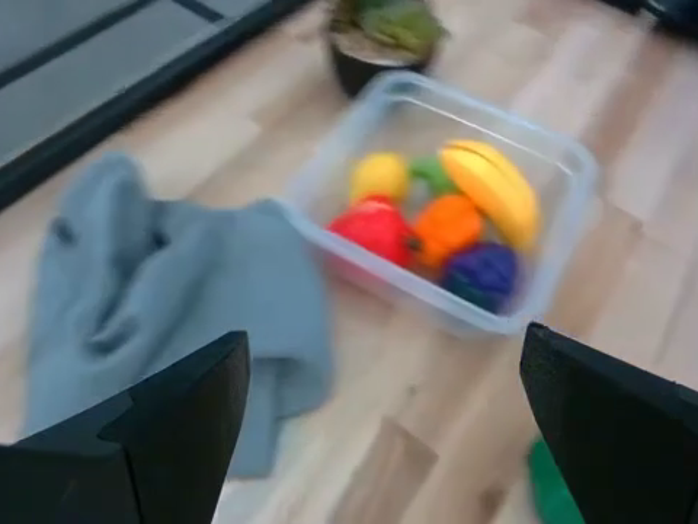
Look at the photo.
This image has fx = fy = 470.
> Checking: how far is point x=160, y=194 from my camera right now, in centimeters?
It's roughly 37.1cm from the lens.
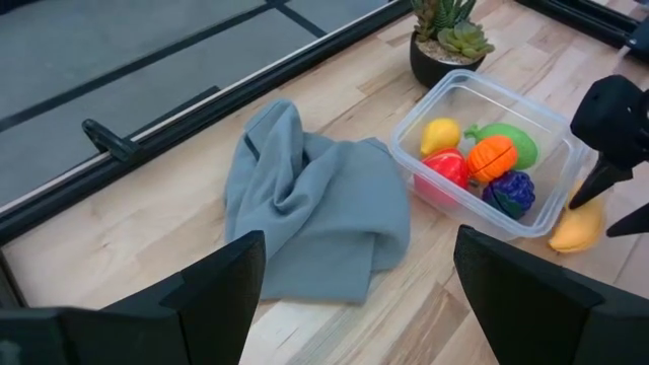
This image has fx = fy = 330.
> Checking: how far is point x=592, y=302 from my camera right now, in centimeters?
It's roughly 5.9cm from the lens.
